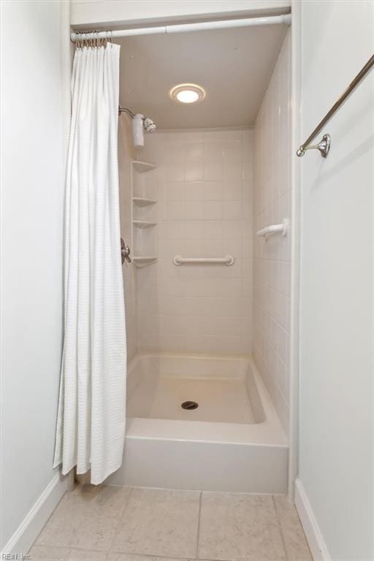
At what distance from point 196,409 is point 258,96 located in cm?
197

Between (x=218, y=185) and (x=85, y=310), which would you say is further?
(x=218, y=185)

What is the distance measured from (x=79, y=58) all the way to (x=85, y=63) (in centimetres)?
3

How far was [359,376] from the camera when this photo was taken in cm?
67

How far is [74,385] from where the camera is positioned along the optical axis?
1.14 m

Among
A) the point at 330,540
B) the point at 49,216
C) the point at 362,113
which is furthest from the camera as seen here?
the point at 49,216

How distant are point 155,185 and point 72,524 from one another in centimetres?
205

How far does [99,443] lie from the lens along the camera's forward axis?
3.68 ft

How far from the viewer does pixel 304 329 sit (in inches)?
42.4

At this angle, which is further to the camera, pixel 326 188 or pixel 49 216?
pixel 49 216

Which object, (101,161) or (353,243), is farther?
(101,161)

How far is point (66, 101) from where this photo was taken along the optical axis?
1162 mm

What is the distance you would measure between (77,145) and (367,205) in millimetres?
1069

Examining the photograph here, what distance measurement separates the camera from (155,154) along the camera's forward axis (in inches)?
87.6

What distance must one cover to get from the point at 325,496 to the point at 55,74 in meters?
1.77

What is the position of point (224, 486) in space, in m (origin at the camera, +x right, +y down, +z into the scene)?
(0.16, 0.88, 1.21)

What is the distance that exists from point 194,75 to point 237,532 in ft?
6.76

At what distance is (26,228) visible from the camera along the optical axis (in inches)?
37.4

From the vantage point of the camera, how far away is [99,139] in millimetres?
1129

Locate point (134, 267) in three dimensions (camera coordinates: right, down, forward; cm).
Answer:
(-41, -10, 223)

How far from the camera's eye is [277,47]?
1.29m

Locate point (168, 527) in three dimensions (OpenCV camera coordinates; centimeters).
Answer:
(-7, 92, 106)

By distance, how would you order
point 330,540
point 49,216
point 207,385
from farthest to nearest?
point 207,385, point 49,216, point 330,540
